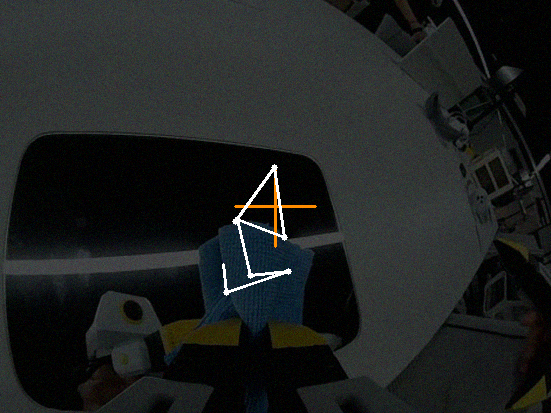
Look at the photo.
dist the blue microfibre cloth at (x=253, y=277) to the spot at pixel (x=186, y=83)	17.4 centimeters.
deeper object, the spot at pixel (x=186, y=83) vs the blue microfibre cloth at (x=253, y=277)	The spot at pixel (x=186, y=83).
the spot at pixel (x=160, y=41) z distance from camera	19.8 centimeters.
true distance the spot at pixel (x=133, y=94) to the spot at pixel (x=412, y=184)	38.5 centimeters.
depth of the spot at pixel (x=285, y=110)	24.4 centimeters.
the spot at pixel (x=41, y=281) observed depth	8.0 centimeters.
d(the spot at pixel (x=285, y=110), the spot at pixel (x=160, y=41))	15.5 centimeters.
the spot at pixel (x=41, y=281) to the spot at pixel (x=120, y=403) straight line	8.6 centimeters.
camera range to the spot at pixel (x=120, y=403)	4.3 centimeters.
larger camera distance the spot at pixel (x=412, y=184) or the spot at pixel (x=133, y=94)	The spot at pixel (x=412, y=184).
